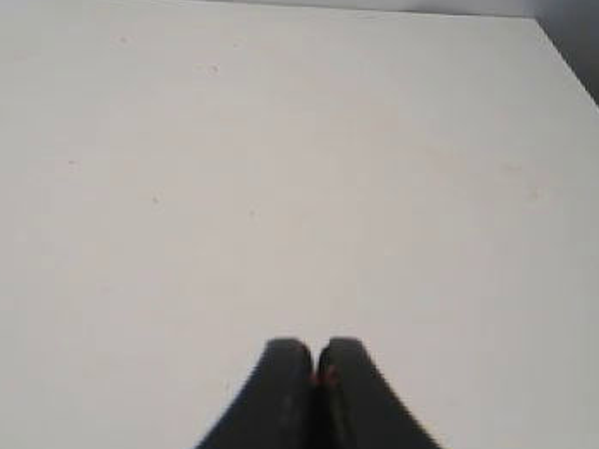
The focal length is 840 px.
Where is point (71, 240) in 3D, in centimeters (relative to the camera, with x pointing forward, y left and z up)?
(43.0, 11.6, -0.8)

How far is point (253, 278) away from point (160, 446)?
0.361 feet

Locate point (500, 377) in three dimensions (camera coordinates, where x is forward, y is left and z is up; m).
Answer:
(0.376, -0.089, -0.068)

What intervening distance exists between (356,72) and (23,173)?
0.260m

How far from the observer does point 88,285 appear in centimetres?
40.3

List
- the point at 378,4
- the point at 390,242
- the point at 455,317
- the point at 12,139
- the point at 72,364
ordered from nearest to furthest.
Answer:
the point at 72,364 → the point at 455,317 → the point at 390,242 → the point at 12,139 → the point at 378,4

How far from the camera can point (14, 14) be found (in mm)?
655

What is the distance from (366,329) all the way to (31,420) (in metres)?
0.151

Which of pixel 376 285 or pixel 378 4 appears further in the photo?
pixel 378 4

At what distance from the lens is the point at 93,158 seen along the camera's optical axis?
49.4cm

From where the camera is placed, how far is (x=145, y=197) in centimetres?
46.6

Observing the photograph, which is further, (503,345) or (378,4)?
(378,4)

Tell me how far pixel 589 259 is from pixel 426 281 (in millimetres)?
96

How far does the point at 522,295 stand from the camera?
42.5cm

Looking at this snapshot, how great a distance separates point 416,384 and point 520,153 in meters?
0.230

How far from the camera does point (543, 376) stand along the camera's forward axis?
1.245 feet

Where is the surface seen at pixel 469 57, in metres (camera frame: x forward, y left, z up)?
(0.664, -0.134, 0.132)

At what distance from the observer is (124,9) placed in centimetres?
68.4

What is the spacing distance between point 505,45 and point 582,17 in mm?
89

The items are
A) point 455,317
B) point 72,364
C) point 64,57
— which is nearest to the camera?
point 72,364

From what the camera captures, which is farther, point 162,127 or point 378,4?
point 378,4

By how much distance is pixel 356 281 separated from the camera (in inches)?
16.63

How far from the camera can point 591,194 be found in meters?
0.511
